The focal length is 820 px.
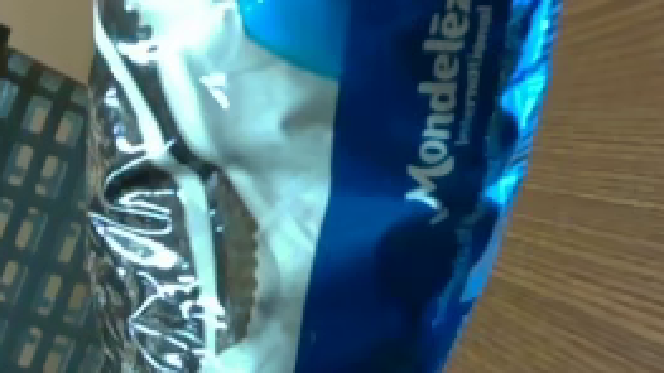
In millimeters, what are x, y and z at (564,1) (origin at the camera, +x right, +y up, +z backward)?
(106, 86, -392)

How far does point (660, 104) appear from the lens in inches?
12.13

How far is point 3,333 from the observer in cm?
50.8

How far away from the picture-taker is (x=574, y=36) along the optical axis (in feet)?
1.227

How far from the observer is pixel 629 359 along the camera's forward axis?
0.275 m

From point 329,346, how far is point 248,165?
0.015m

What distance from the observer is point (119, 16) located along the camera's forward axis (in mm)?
61

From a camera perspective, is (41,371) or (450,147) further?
(41,371)

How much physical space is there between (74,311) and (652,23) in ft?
1.256

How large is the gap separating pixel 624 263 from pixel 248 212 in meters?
0.258

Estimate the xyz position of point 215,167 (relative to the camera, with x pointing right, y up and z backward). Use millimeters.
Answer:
(-9, 1, -60)

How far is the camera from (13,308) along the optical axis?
1.677 ft

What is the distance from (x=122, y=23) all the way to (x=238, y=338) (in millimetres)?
25

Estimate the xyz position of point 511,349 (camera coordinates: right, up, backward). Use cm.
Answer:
(6.9, -6.4, -33.0)

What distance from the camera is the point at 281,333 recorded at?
6.0 cm

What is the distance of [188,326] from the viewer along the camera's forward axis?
6.3 cm

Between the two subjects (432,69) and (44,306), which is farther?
(44,306)

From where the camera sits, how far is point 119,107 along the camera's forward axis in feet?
0.206

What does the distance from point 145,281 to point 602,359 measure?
25.0 cm

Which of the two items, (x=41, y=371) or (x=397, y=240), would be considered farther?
(x=41, y=371)
